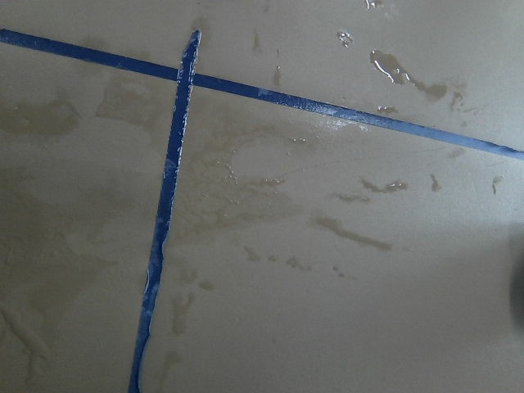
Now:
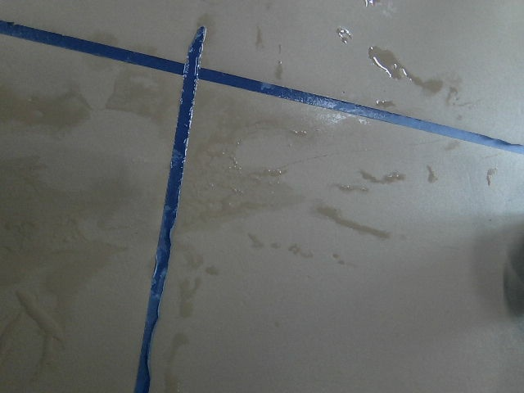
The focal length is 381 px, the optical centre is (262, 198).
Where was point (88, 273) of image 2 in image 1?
[77, 289]
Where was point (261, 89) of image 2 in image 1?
[258, 95]
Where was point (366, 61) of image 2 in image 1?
[367, 66]
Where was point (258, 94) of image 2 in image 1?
[255, 101]
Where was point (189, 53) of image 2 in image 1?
[183, 58]
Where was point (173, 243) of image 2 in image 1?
[166, 257]
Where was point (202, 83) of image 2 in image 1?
[196, 90]
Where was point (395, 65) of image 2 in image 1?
[397, 70]
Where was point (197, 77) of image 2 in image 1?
[192, 83]
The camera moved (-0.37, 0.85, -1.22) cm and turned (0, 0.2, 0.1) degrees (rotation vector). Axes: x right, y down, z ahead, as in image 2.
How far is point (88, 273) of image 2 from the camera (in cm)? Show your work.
In image 1: (77, 289)
Lens distortion: small
With the camera's turn undone = (77, 289) rotated by (0, -0.2, -0.1) degrees = (76, 289)
Shift in y = 289 - 273 = 16 px
Pixels from centre = 289 - 198 = 91 px
Depth = (focal length * move down - pixels from centre * move ahead) / shift = (381 * 0.85 - 91 * (-1.22)) / 16 = (323.85 - (-111.02)) / 16 = 434.87 / 16 = 27.2 cm
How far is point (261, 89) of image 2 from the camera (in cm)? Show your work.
In image 1: (258, 95)
Lens distortion: small
With the camera's turn undone = (258, 95) rotated by (0, -0.2, -0.1) degrees = (256, 95)
Shift in y = 95 - 89 = 6 px, too small to triangulate
Estimated depth ~ 32.2 cm
